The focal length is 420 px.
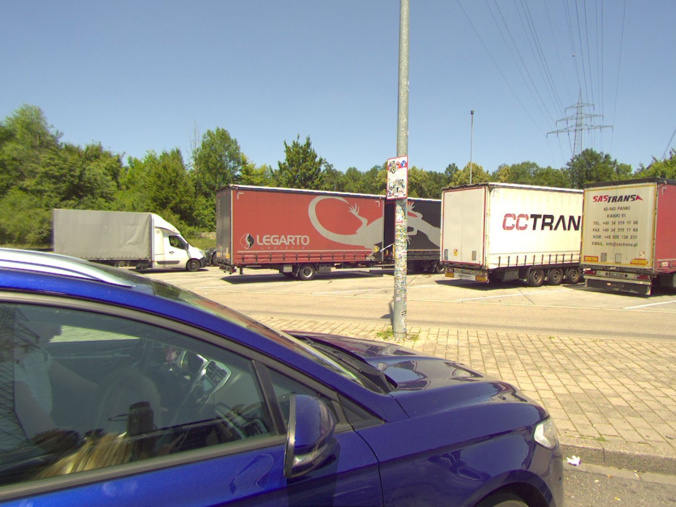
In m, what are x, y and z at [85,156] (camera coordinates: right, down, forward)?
(-26.76, -9.91, 44.74)

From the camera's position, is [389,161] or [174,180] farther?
[174,180]

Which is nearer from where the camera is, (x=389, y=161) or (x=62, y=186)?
(x=389, y=161)

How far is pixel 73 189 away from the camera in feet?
131

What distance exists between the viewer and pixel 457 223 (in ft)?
55.6

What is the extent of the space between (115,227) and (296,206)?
10.0 m

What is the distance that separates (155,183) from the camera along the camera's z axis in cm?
3694

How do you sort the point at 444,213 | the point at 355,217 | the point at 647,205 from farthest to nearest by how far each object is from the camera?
the point at 355,217 → the point at 444,213 → the point at 647,205

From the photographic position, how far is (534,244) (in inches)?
675

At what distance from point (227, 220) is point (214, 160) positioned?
83.0 ft

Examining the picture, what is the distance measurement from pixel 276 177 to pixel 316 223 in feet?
95.6

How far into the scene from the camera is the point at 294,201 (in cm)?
1871

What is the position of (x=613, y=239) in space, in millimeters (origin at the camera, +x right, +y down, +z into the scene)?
(10098, -501, 15051)

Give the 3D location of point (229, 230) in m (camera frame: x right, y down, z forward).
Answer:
(-4.50, -0.94, 17.40)

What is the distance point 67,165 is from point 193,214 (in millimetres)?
10775

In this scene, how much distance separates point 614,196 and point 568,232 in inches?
133

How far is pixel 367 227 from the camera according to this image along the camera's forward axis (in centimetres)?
2073

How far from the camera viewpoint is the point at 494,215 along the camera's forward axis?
15.9 meters

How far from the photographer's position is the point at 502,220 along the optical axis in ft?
53.1

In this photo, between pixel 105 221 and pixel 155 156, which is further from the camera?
pixel 155 156

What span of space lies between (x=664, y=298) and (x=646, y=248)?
1.65m

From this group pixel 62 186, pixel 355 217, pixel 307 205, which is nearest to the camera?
pixel 307 205

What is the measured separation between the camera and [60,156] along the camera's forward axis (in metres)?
37.7
